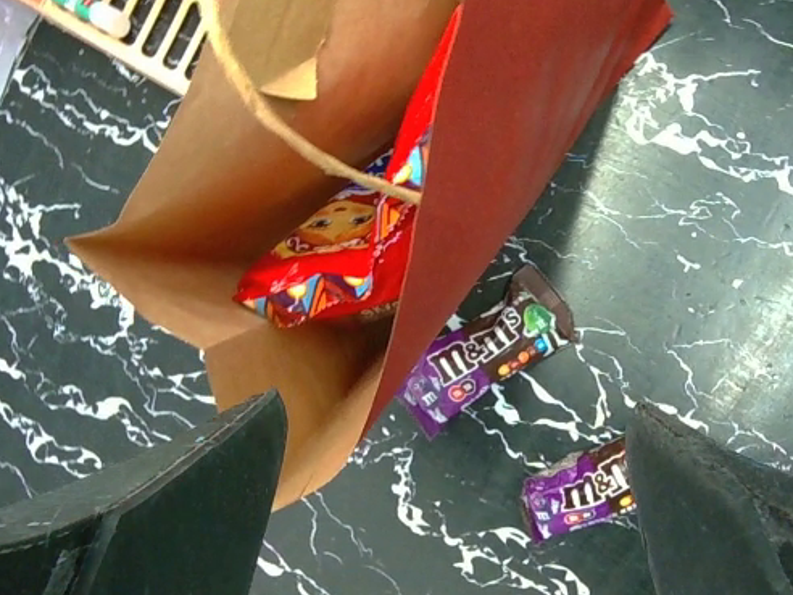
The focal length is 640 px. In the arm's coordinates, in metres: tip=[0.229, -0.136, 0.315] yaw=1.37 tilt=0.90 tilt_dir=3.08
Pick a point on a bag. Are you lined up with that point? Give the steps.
Bag: pixel (558, 20)
Where the gripper would land, going straight down: (535, 367)
Gap right in the picture ≈ 0.022 m
Gap up in the picture ≈ 0.150 m
Picture right, in the arm's axes = (cos(yaw), sin(yaw)) = (cos(1.37), sin(1.37)) = (0.199, 0.980)
Picture up, in the arm's axes = (-sin(yaw), cos(yaw)) = (-0.980, 0.199)
Move = gap right × picture right + gap up × picture up = 0.022 × (0.199, 0.980) + 0.150 × (-0.980, 0.199) = (-0.143, 0.051) m
Goal = tip + move = (0.229, -0.136) + (-0.143, 0.051) = (0.086, -0.085) m
Distance to move = √((-0.143)² + 0.051²) = 0.152 m
Lined up (within 0.02 m)? 0.152 ≥ 0.02, so no
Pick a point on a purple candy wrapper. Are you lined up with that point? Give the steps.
Purple candy wrapper: pixel (576, 495)
Where the gripper would land, going straight down: (535, 367)
Gap right in the picture ≈ 0.028 m
Gap up in the picture ≈ -0.084 m
Picture right, in the arm's axes = (cos(yaw), sin(yaw)) = (cos(1.37), sin(1.37)) = (0.199, 0.980)
Picture up, in the arm's axes = (-sin(yaw), cos(yaw)) = (-0.980, 0.199)
Move = gap right × picture right + gap up × picture up = 0.028 × (0.199, 0.980) + (-0.084) × (-0.980, 0.199) = (0.088, 0.011) m
Goal = tip + move = (0.229, -0.136) + (0.088, 0.011) = (0.317, -0.125) m
Distance to move = √(0.088² + 0.011²) = 0.089 m
Lined up (within 0.02 m)? 0.089 ≥ 0.02, so no
